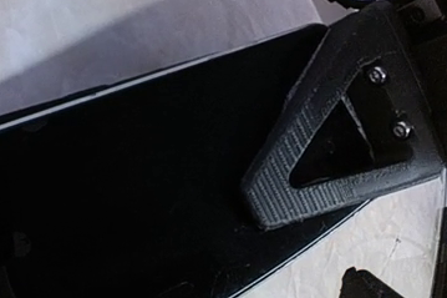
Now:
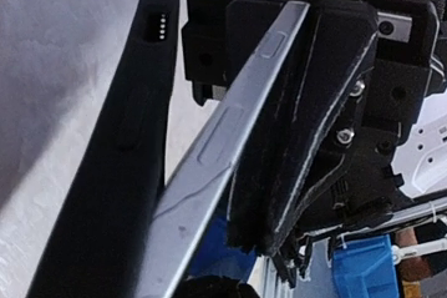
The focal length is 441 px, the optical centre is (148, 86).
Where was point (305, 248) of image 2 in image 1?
out of view
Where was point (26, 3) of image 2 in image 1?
hidden
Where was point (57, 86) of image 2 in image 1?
hidden
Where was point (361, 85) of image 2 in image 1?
moved
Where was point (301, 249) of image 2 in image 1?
out of view
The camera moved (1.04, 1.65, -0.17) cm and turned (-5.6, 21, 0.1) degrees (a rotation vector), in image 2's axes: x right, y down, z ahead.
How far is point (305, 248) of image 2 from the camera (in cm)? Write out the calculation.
In image 1: out of view, so can't triangulate
Estimated depth ~ 51.4 cm
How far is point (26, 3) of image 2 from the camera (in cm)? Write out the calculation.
In image 1: hidden, so can't triangulate
Estimated depth ~ 20.0 cm
